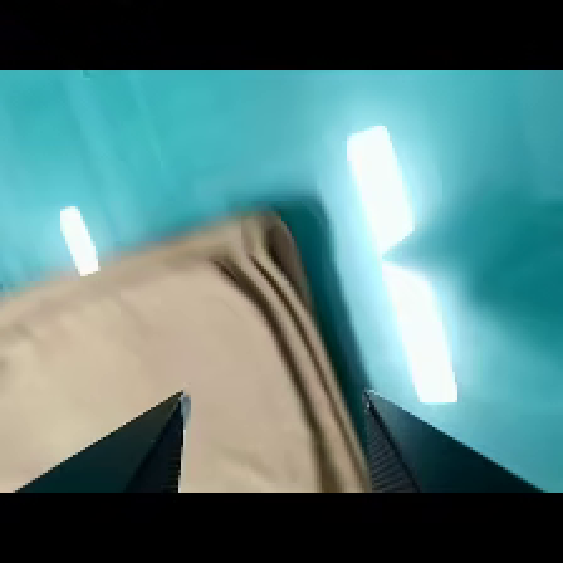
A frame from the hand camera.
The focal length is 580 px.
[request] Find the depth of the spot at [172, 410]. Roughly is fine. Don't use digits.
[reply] seven inches
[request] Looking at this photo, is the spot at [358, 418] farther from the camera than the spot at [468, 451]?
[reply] yes
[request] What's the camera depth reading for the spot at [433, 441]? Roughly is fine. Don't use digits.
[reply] six inches
